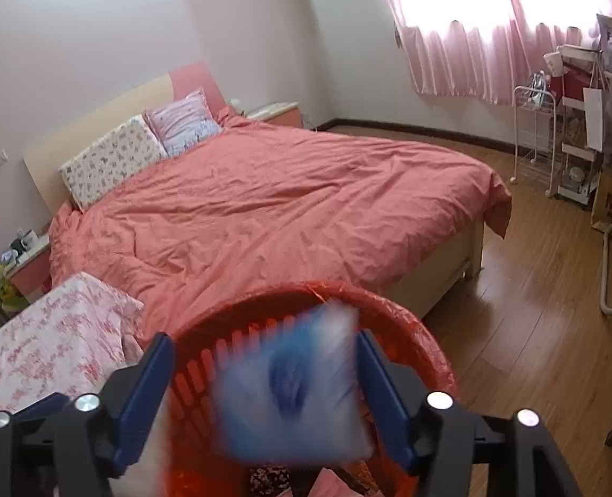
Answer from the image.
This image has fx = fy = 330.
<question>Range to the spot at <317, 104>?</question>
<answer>Approximately 291.6 cm.</answer>
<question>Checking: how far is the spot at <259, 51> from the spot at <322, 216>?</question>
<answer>Approximately 223.5 cm.</answer>
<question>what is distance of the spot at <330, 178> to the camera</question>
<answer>Approximately 106.4 cm.</answer>
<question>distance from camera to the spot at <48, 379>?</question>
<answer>Approximately 26.3 cm.</answer>
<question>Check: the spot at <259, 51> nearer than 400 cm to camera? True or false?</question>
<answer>True.</answer>
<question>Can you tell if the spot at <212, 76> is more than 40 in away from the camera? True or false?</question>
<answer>True.</answer>
